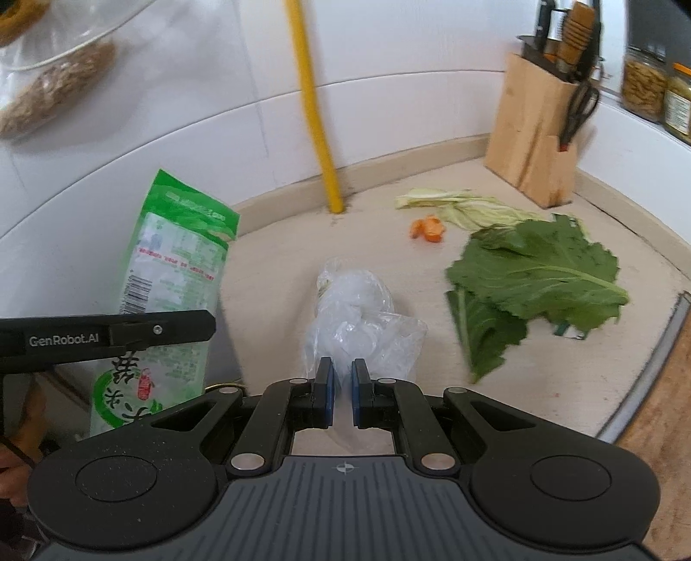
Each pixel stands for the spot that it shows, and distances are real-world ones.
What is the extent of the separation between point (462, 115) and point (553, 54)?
219 mm

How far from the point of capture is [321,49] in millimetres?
322

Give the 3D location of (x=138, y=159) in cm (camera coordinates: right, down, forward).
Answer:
(-25.2, -16.0, 30.6)

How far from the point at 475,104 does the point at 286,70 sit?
0.340 m

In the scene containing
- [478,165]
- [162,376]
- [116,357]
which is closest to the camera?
[116,357]

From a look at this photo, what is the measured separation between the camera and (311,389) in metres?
0.100

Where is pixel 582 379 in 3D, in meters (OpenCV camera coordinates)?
(0.199, 0.075, 0.215)

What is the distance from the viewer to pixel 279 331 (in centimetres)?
29.7

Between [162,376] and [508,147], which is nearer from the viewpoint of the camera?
[162,376]

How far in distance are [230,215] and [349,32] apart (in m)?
0.315

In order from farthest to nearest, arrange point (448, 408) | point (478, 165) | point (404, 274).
point (478, 165), point (404, 274), point (448, 408)

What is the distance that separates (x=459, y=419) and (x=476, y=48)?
0.575 meters

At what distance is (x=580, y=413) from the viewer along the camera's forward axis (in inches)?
7.69

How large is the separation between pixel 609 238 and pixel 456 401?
438 mm

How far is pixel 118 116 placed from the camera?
0.856 ft

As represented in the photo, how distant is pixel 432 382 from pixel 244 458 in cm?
20.9

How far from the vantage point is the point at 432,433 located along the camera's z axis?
2.55 inches

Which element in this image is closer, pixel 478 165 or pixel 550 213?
pixel 550 213

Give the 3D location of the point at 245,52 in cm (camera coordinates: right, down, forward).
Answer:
(-11.9, -27.8, 28.7)

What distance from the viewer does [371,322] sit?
158 mm

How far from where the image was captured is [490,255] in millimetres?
322

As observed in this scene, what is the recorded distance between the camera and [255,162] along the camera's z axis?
0.385 meters
